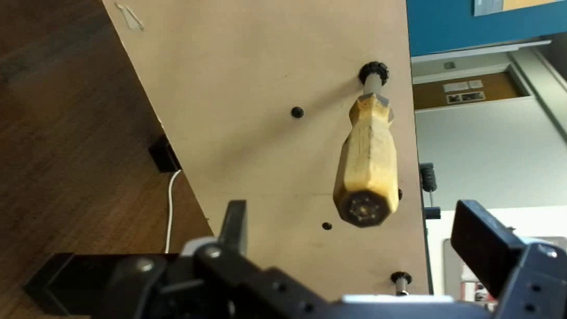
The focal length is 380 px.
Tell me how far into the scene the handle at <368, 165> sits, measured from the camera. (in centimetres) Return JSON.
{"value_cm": 22.5}

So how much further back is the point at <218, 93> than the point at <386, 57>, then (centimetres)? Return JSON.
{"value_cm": 5.4}

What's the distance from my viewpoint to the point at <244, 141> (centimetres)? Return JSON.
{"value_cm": 43.8}

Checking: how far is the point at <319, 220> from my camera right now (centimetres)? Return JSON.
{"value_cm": 48.2}

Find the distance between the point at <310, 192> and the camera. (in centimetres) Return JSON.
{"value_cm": 45.9}

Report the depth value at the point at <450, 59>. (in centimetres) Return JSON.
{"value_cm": 464.0}

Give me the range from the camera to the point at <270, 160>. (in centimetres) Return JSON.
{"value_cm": 44.5}

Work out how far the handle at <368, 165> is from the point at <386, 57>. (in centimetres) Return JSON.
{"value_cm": 16.9}

